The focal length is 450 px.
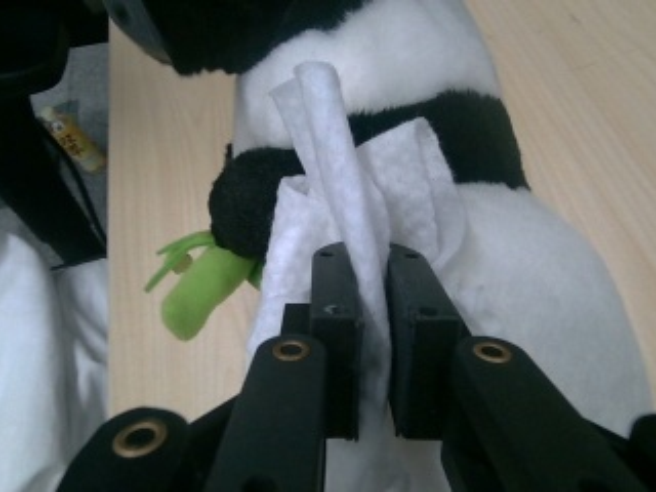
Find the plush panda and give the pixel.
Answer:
[519,267]

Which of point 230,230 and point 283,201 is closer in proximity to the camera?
point 283,201

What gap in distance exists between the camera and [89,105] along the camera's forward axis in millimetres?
1291

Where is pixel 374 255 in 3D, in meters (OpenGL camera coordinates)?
(0.009, -0.002, -0.092)

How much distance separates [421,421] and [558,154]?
23.5 cm

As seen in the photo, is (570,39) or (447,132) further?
(570,39)

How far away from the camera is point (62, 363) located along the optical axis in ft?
0.99

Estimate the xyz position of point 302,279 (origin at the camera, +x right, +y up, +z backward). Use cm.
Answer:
(-0.6, -0.8, -10.6)

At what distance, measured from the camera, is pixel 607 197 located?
0.24 m

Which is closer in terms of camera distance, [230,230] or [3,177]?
[230,230]

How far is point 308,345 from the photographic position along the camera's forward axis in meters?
0.07

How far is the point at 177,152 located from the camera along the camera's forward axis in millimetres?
303

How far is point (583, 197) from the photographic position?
247 millimetres

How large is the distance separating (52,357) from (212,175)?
0.547ft

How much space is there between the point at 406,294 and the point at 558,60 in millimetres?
286

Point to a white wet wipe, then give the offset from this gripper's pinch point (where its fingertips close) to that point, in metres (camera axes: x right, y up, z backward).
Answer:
(351,185), offset (-0.002, 0.019, 0.019)

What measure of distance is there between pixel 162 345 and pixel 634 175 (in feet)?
0.91

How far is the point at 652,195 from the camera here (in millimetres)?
241

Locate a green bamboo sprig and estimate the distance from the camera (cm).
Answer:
(197, 285), 14.7 cm

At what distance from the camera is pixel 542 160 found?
26.1cm

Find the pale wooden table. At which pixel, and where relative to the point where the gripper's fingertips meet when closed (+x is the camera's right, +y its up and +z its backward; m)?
[624,124], offset (0.168, 0.079, -0.152)
